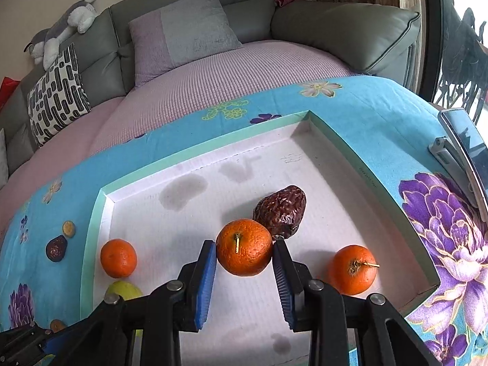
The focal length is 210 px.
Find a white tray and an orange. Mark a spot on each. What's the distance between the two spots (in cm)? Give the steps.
White tray: at (171, 209), depth ≈ 21.9 cm
Orange: at (244, 241), depth ≈ 11.5 cm
Offset across the image ≈ 7.8 cm
Depth offset = 21.9 - 11.5 = 10.4 cm
Distance = sqrt(offset across the image^2 + depth offset^2) = sqrt(7.8^2 + 10.4^2) = 13.0 cm
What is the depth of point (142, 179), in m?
0.241
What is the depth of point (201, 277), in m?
0.084
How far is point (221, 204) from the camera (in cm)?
20.9
